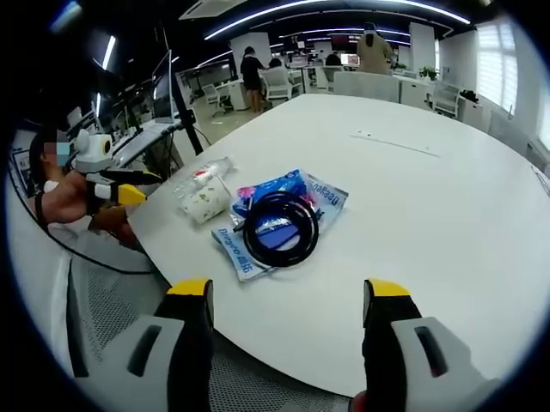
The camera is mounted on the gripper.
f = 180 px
How far is the spot at <213, 79> from me, looking through this camera?
420.9 cm

How far apart are the spot at <305, 100> and the spot at <412, 166> in real space, point to point?
76.2 cm

what is distance of the spot at <412, 166> to the camera
35.5 cm

